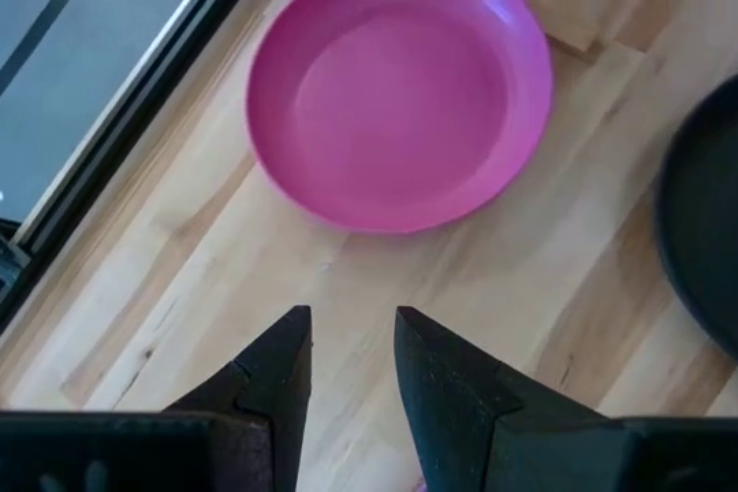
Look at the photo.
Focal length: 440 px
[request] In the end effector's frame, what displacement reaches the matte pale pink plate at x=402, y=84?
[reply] right 4.7 centimeters; up 5.9 centimeters; forward 23.1 centimeters
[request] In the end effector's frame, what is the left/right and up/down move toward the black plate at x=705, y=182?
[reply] right 21.3 centimeters; up 0.6 centimeters
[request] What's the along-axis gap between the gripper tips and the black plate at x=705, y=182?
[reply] 15.5 centimeters
